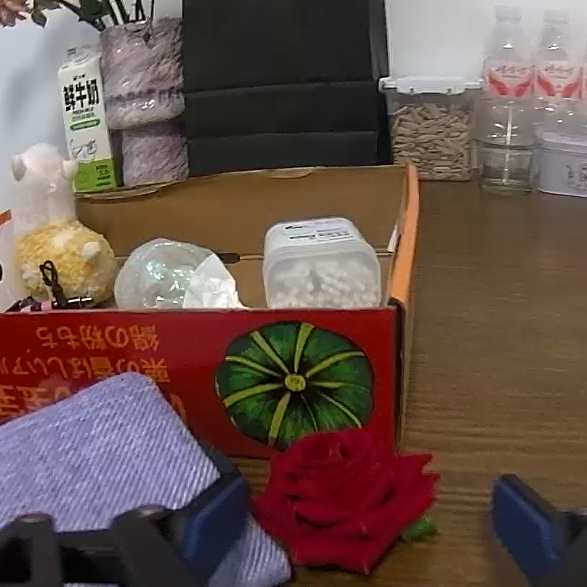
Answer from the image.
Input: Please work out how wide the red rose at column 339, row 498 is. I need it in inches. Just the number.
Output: 1.9
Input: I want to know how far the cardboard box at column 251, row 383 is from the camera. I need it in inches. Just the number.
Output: 7.7
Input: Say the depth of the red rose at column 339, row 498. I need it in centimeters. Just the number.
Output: 16.2
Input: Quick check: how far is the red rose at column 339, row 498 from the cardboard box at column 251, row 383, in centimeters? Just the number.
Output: 5.8
